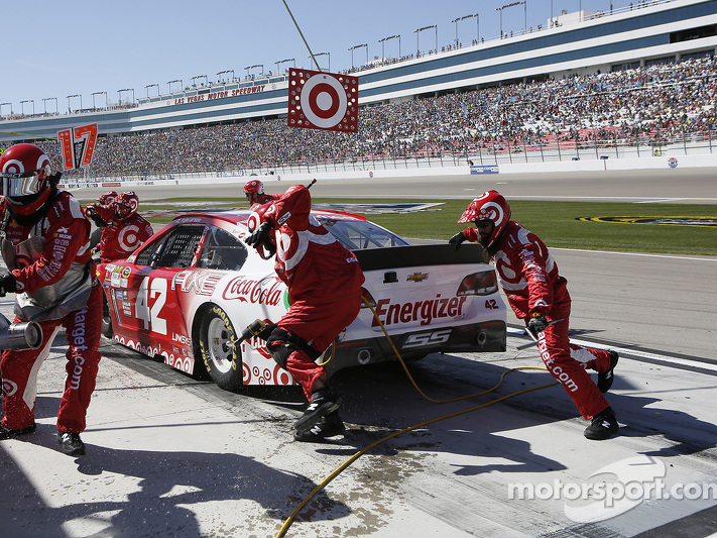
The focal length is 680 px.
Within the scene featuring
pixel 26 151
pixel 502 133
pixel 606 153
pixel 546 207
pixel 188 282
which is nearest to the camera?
pixel 26 151

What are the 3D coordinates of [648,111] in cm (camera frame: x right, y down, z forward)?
(1752, -950, 4160)

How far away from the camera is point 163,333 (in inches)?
222

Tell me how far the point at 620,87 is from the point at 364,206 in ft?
91.9

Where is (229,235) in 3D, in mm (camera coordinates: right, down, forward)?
(-1028, -265, 5397)

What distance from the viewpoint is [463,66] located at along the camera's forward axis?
71873 millimetres

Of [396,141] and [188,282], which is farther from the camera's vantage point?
[396,141]

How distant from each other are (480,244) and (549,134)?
132ft

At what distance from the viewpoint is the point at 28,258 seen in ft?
13.2

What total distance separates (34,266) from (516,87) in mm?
58884

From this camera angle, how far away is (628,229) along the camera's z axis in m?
16.8

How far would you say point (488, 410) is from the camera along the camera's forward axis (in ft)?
15.7

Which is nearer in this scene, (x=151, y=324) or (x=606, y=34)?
(x=151, y=324)

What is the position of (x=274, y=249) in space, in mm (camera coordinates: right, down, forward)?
(-558, -128, 4522)

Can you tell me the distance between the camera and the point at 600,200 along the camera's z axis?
26.3 meters

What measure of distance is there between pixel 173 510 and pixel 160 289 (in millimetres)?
2709

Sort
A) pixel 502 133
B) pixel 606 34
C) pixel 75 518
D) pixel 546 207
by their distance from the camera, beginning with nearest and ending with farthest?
pixel 75 518 < pixel 546 207 < pixel 502 133 < pixel 606 34

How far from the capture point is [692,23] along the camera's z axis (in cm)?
5322

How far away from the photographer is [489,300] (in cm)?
519

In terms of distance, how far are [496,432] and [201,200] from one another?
124 feet

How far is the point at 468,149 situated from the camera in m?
44.9

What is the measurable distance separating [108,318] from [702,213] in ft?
59.7

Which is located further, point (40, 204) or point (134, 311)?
point (134, 311)
